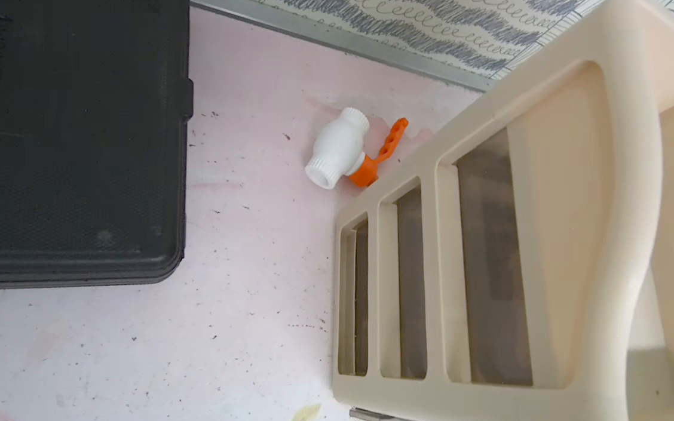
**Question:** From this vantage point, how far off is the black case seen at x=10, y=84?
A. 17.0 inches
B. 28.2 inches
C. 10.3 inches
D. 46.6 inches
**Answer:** C. 10.3 inches

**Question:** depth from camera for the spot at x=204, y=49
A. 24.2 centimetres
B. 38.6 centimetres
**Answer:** B. 38.6 centimetres

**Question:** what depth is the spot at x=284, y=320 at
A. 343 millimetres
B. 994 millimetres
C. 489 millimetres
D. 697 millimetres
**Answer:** A. 343 millimetres

